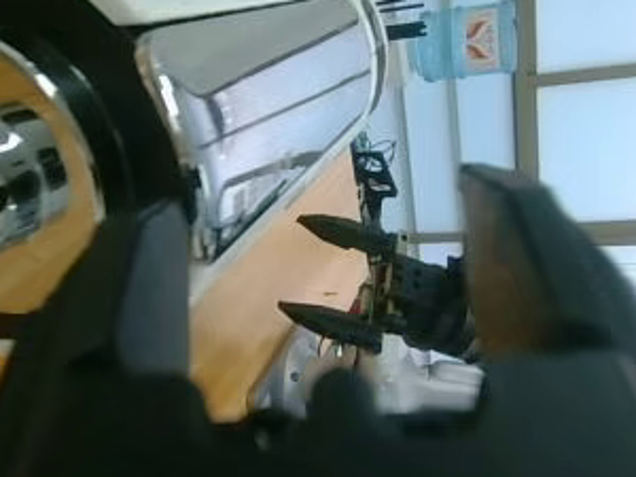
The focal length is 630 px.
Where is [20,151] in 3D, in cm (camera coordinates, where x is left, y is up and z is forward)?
(5.7, 1.7, 12.0)

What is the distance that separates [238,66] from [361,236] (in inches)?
13.67

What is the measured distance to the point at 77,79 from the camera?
12.3cm

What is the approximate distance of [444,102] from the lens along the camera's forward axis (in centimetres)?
247.6

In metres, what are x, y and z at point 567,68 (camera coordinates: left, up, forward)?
(-0.919, 0.625, 2.316)

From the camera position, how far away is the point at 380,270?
477mm

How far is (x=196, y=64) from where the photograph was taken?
0.426 ft

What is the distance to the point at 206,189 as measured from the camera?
0.424ft

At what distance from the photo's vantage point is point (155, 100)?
4.82 inches

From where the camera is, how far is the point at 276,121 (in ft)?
0.523

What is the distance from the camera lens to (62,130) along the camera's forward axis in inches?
4.84

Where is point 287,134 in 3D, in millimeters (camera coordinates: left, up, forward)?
(8, 27, 166)

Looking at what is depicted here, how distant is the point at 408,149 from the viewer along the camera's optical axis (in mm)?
2583
